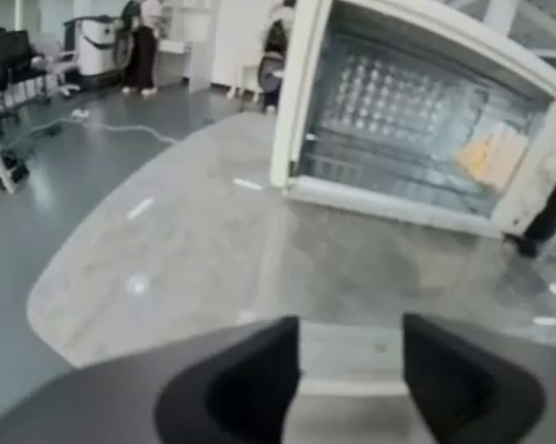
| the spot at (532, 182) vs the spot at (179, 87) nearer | the spot at (532, 182) |
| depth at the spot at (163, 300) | 8.0 inches |
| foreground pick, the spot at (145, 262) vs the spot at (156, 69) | the spot at (145, 262) |
